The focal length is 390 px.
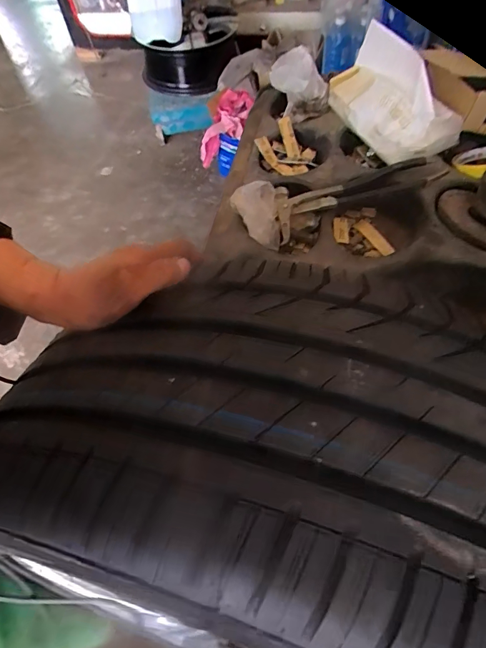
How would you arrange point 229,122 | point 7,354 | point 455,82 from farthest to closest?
1. point 229,122
2. point 7,354
3. point 455,82

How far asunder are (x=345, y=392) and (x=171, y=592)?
0.129 m

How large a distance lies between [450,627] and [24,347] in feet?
4.690

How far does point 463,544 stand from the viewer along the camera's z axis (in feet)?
0.573

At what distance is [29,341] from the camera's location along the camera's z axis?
4.353 feet

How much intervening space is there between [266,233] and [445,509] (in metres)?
0.369

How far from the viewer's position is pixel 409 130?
468 mm

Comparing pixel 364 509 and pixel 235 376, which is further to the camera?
pixel 235 376

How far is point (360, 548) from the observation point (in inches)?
6.68

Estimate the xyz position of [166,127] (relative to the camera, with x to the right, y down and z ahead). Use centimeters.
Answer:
(-35.5, -91.5, 182.3)

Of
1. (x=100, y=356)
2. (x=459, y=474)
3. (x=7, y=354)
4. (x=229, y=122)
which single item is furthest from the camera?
(x=229, y=122)

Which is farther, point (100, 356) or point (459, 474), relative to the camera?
point (100, 356)

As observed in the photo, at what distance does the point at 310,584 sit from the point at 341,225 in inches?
17.21

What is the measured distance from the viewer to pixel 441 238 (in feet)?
1.417

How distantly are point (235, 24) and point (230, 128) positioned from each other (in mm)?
681

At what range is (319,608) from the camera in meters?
0.163

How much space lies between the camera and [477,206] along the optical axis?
436 millimetres

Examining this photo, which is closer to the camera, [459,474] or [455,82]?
[459,474]

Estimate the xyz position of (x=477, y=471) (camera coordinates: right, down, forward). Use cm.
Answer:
(11.8, 7.4, 19.7)

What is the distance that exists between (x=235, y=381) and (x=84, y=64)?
269.2 centimetres

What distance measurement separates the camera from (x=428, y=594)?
164 mm

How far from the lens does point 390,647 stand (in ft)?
0.517

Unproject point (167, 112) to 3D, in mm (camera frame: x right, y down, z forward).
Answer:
(-338, -946, 1751)
